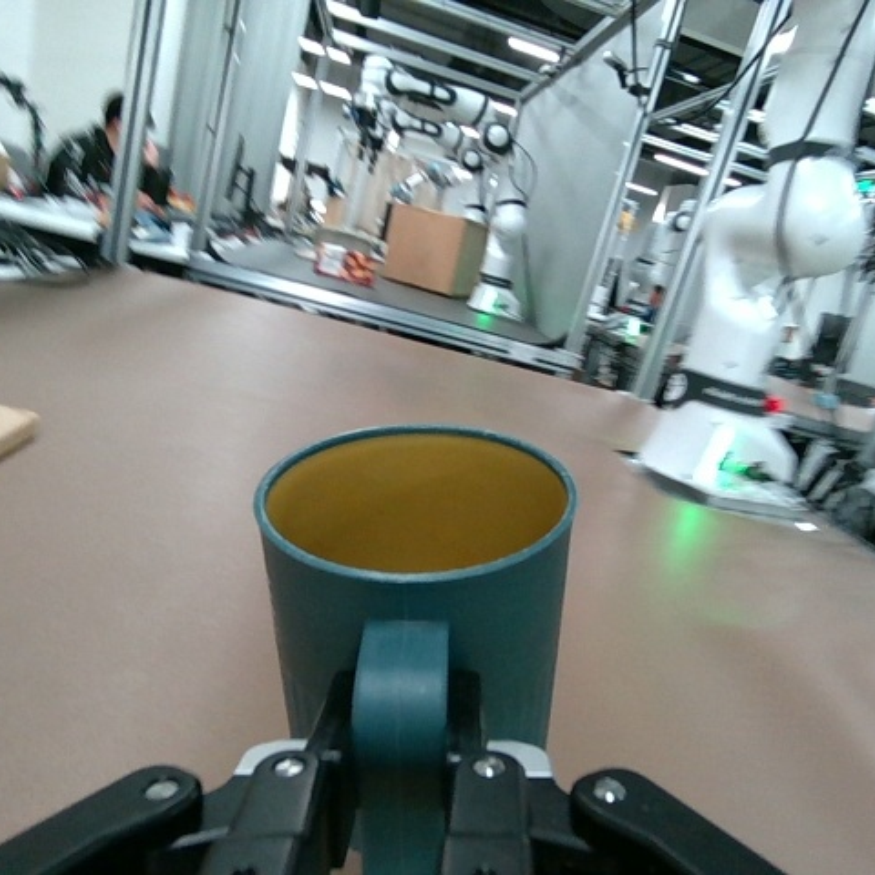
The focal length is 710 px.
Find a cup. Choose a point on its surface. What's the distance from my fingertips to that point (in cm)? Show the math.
Where the fingertips would meet: at (404, 712), depth ≈ 16.4 cm
Cup: at (416, 538), depth ≈ 20.7 cm
Ahead = object depth - fingertip depth = 20.7 - 16.4 = 4.3 cm
Right of the fingertips ≈ 0.1 cm
Down from the fingertips ≈ -3.5 cm
Distance = sqrt(ahead^2 + right^2 + down^2) = sqrt(4.3^2 + 0.1^2 + (-3.5)^2) = 5.5 cm
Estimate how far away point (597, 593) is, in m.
0.540
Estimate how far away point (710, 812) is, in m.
0.331
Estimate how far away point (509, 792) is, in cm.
11.1
